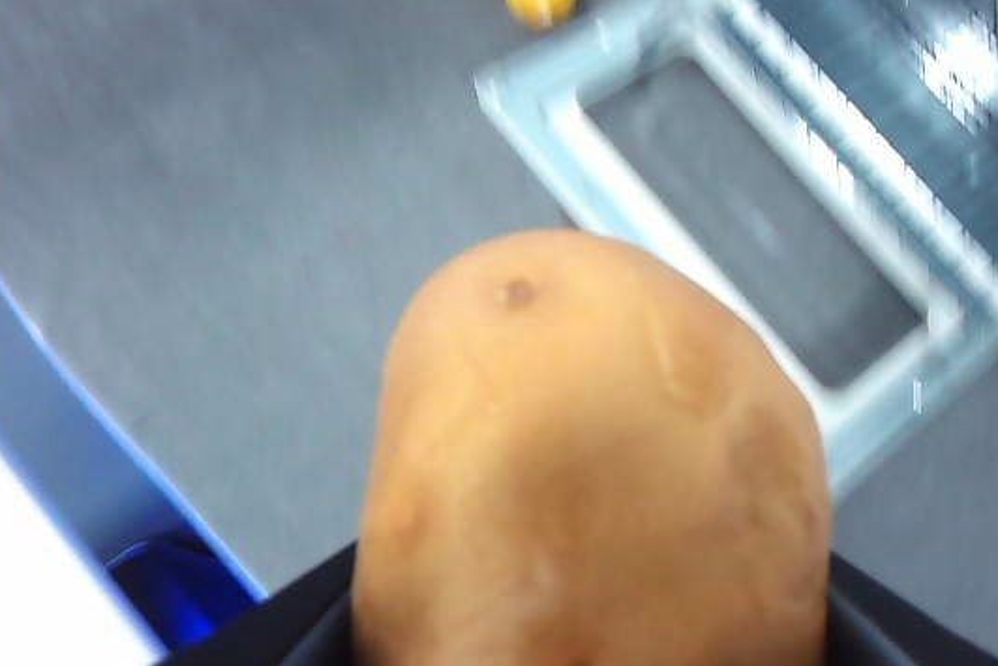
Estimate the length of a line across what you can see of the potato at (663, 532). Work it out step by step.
True size ≈ 5.3 cm
Edges: (361, 532), (830, 532)
Size in pixels = 830 − 361 = 469 px
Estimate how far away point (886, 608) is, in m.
0.104
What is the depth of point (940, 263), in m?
0.487
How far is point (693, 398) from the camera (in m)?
0.088
